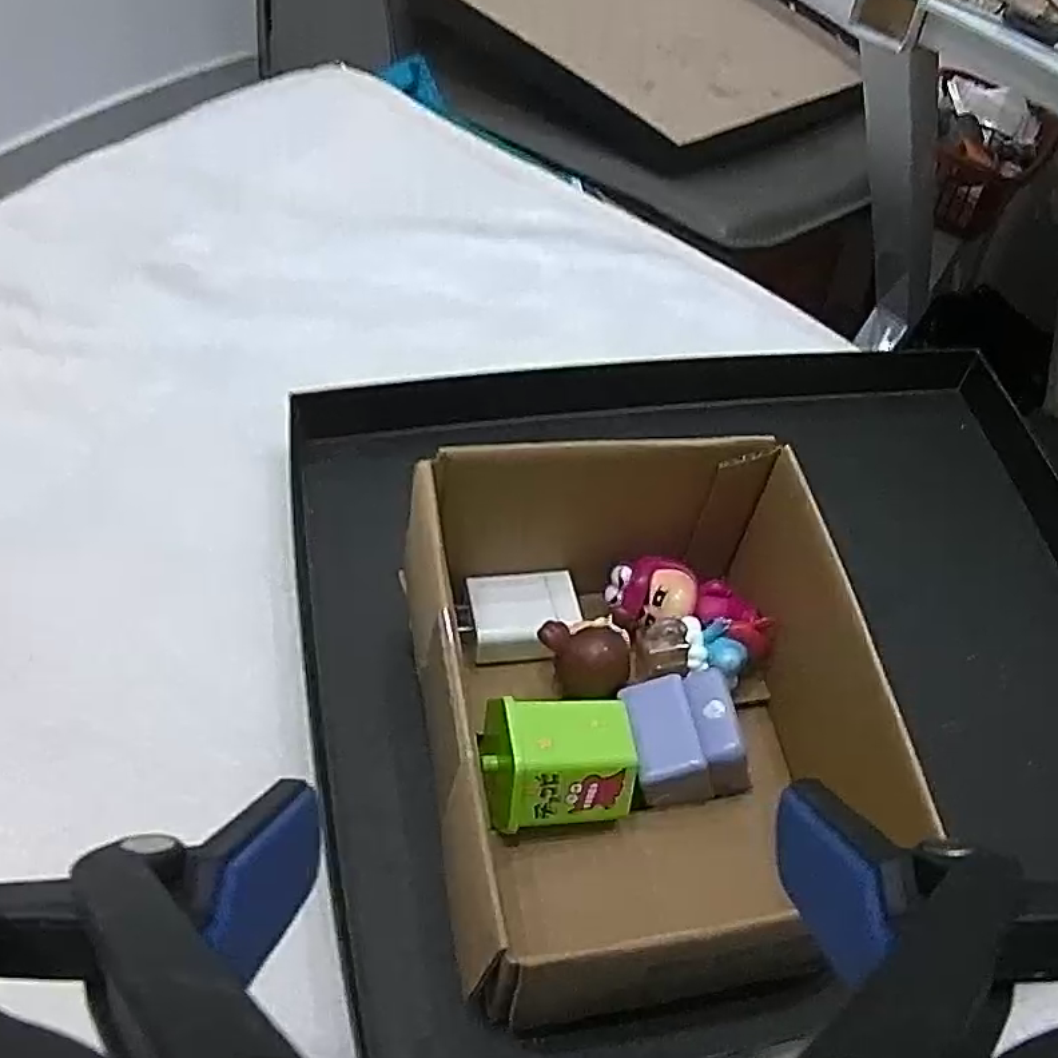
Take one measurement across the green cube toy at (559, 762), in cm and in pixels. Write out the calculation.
True size ≈ 4.7 cm
Edges: (552, 699), (567, 827)
Apparent size = √((567 - 552)² + (827 - 699)²) = 129 px
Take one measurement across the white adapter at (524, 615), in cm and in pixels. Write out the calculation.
True size ≈ 3.7 cm
Edges: (521, 574), (528, 662)
Apparent size = √((528 - 521)² + (662 - 574)²) = 88 px
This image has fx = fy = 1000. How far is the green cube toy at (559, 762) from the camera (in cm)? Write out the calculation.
Distance = focal length × true size / apparent size = 1000 × 4.7 / 129 = 36.4 cm
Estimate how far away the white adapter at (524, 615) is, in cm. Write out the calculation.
Distance = focal length × true size / apparent size = 1000 × 3.7 / 88 = 42.0 cm
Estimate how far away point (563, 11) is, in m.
0.847
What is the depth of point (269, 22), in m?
1.620
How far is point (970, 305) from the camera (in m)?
0.950
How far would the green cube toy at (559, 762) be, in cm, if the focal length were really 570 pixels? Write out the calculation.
Distance = focal length × true size / apparent size = 570 × 4.7 / 129 = 20.8 cm
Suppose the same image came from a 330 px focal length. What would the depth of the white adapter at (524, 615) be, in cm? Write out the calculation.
Distance = focal length × true size / apparent size = 330 × 3.7 / 88 = 13.9 cm
